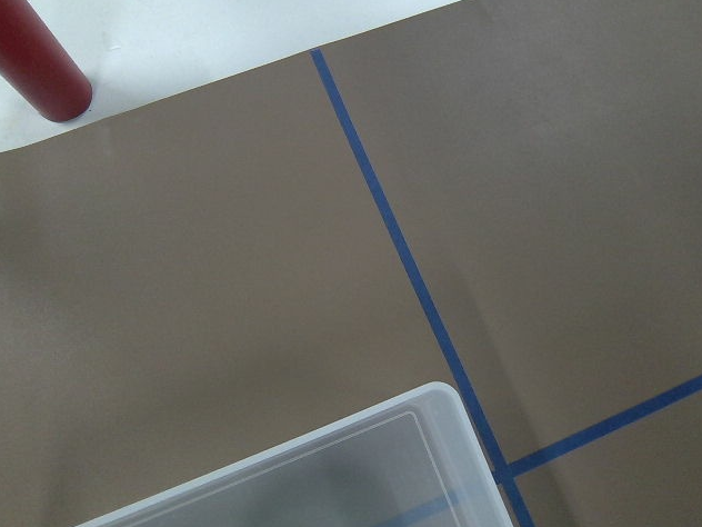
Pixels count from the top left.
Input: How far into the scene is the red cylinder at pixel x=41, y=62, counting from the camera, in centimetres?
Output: 50.4 cm
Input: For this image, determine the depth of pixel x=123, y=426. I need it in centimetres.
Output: 39.8 cm
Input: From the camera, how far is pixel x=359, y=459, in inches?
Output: 15.4 in
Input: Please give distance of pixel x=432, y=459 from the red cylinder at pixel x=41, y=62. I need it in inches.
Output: 20.2 in
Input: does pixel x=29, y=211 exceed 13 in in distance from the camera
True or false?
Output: true
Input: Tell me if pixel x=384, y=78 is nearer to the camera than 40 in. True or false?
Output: true
